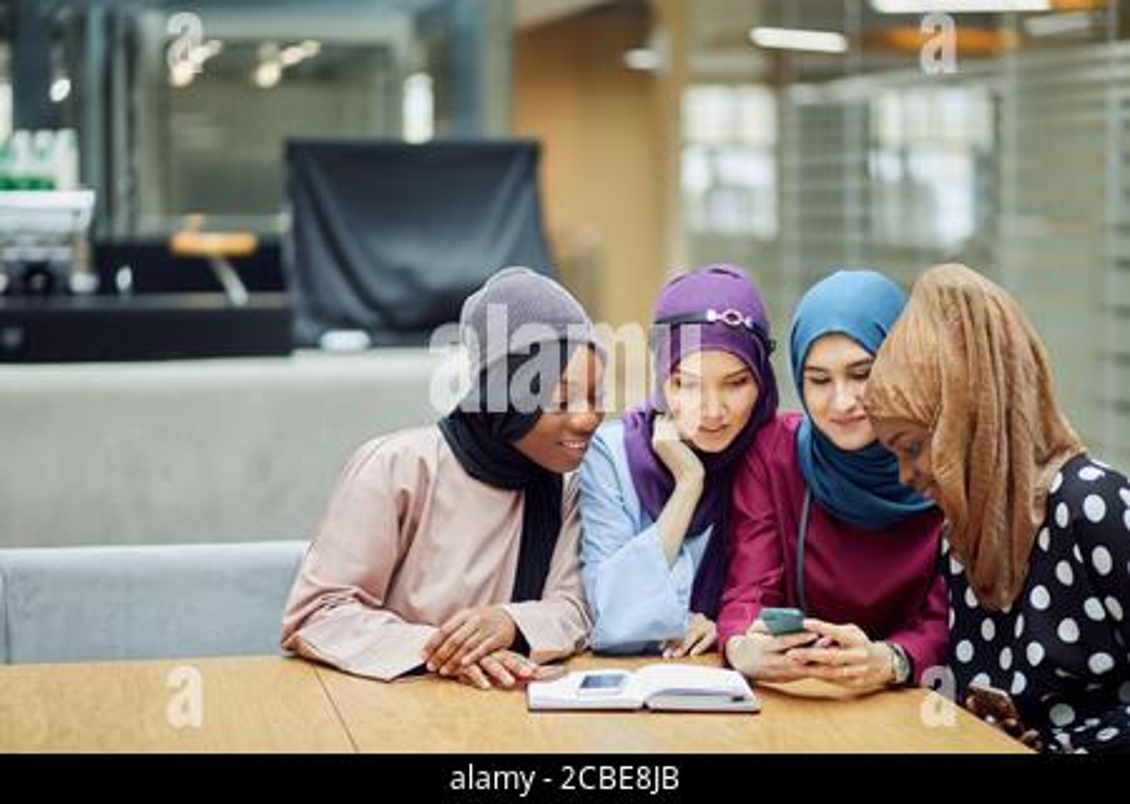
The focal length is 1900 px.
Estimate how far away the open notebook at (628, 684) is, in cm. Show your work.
Edges: (526, 688), (751, 687)
Real span ≈ 31.1 cm
Span in the image = sqrt((751 - 526)^2 + (688 - 687)^2) = 225 px
Depth = focal length * real span / span in the image = 1900 * 31.1 / 225 = 262.6 cm
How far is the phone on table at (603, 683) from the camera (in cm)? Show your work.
Edges: (581, 680), (626, 682)
Real span ≈ 6.4 cm
Span in the image = sqrt((626 - 581)^2 + (682 - 680)^2) = 45 px
Depth = focal length * real span / span in the image = 1900 * 6.4 / 45 = 270.2 cm
